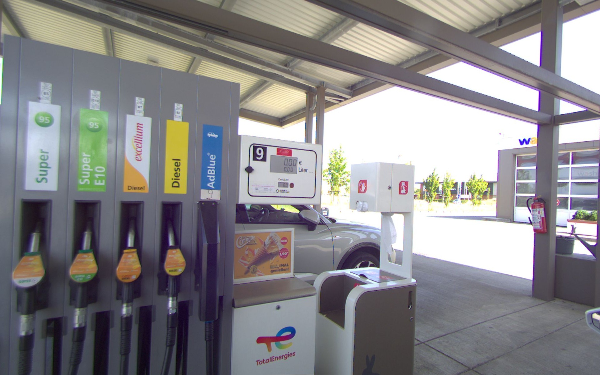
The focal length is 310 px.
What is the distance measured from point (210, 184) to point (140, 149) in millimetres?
347

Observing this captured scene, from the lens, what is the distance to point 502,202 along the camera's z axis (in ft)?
55.5

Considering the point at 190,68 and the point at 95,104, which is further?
the point at 190,68

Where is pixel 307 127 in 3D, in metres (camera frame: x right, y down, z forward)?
(0.16, -2.04, 10.52)

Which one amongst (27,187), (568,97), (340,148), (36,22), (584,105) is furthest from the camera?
(340,148)

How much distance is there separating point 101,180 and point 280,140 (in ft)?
2.61

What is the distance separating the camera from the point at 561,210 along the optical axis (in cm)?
1481

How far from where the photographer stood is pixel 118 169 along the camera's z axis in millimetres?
1234

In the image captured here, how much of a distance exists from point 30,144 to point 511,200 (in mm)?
19929

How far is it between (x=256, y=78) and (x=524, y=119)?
4.25m

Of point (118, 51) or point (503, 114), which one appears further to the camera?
point (503, 114)

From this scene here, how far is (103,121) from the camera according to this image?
53.4 inches

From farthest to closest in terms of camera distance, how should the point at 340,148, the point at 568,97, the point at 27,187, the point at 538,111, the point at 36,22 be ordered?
1. the point at 340,148
2. the point at 538,111
3. the point at 568,97
4. the point at 36,22
5. the point at 27,187

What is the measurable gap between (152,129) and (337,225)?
276cm

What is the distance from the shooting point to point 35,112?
110 cm

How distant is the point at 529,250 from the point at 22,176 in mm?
5619

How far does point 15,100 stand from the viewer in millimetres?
1115

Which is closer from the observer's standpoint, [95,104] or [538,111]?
[95,104]

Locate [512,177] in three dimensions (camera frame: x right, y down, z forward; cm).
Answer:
(1142, -64, 1675)

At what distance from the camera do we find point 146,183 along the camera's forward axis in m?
1.28

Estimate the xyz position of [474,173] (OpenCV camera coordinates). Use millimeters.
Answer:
(26243, -2421, 46993)

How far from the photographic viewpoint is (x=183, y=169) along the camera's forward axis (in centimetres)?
139

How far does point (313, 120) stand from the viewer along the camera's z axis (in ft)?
32.7
